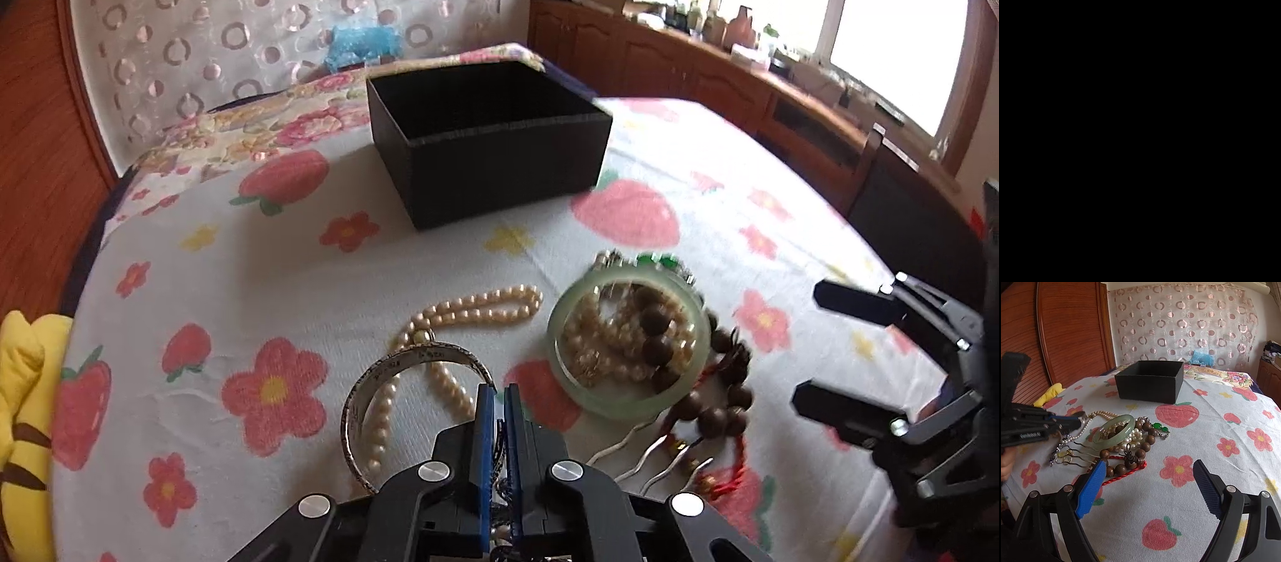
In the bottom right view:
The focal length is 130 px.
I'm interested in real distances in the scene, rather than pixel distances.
Input: The spot at (1114, 494) is how far from the spot at (1231, 367)? Roughly is fine. Don't use digits.
Output: two hundred twenty-three centimetres
Input: Which is the more faraway one, the spot at (1132, 454) or the spot at (1231, 367)?
Output: the spot at (1231, 367)
Input: How far from the camera would you say the spot at (1068, 449) is? Roughly is fine. Don't use digits.
Output: eighteen centimetres
